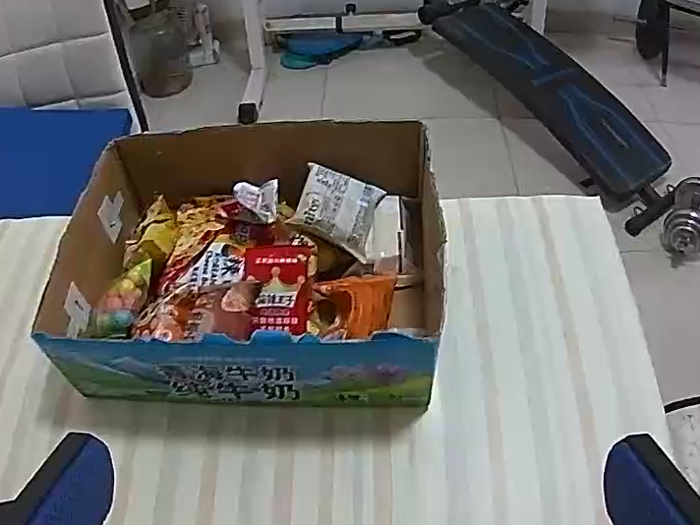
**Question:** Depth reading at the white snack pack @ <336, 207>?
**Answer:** 56.6 cm

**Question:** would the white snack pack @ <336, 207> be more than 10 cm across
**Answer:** No

